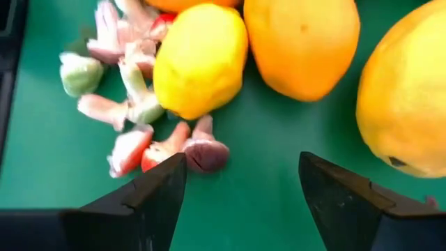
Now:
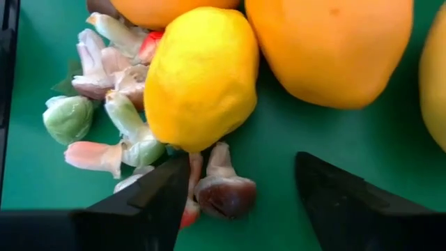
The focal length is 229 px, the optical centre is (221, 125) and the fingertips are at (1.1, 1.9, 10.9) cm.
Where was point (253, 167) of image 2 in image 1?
[230, 137]
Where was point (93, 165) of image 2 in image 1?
[102, 117]
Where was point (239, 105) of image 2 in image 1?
[229, 87]
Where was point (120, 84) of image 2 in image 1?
[131, 53]
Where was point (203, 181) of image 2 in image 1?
[189, 141]
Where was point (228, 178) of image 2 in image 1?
[209, 141]
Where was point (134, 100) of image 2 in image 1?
[142, 69]
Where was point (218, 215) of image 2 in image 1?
[195, 167]
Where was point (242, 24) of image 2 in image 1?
[238, 24]
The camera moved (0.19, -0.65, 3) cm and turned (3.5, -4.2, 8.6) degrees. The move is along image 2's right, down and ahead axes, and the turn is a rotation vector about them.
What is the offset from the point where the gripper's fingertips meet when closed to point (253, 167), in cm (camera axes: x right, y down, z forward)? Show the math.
Match in image 1: (230, 137)
Lens distortion: small
With the camera's turn undone = (230, 137) rotated by (-3.5, 4.2, -8.6) degrees = (250, 148)
Parallax in y = 148 - 167 = -19 px
Pixels from centre = 148 - 125 = 23 px
Depth = (focal length * move down - pixels from centre * move ahead) / parallax = (229 * (-0.65) - 23 * 3) / (-19) = (-148.85 - 69) / (-19) = -217.85 / (-19) = 11.5 cm
Right of the camera = (x - centre x) * depth / focal length = (253 - 221) * 11.5 / 229 = 1.6 cm
Down from the camera = (y - centre y) * depth / focal length = (167 - 125) * 11.5 / 229 = 2.1 cm
From the fingertips = (right, down, depth) - fingertips = (1.6, 2.1, 11.5) - (1.1, 1.9, 10.9) = (0.5, 0.2, 0.6) cm
Would the fingertips close on that exact spot? yes
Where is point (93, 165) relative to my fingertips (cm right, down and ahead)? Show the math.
Match in image 1: (102, 117)
Lens distortion: small
With the camera's turn undone = (102, 117) rotated by (-3.5, 4.2, -8.6) degrees = (123, 147)
Parallax in x = 123 - 93 = 30 px
Pixels from centre = 123 - 221 = -98 px
Depth = (focal length * move right - pixels from centre * move ahead) / parallax = (229 * 0.19 - (-98) * 3) / 30 = (43.51 - (-294)) / 30 = 337.51 / 30 = 11.3 cm
Right of the camera = (x - centre x) * depth / focal length = (93 - 221) * 11.3 / 229 = -6.3 cm
Down from the camera = (y - centre y) * depth / focal length = (165 - 125) * 11.3 / 229 = 2.0 cm
From the fingertips = (right, down, depth) - fingertips = (-6.3, 2.0, 11.3) - (1.1, 1.9, 10.9) = (-7.4, 0.1, 0.4) cm
Would the fingertips close on that exact spot? no
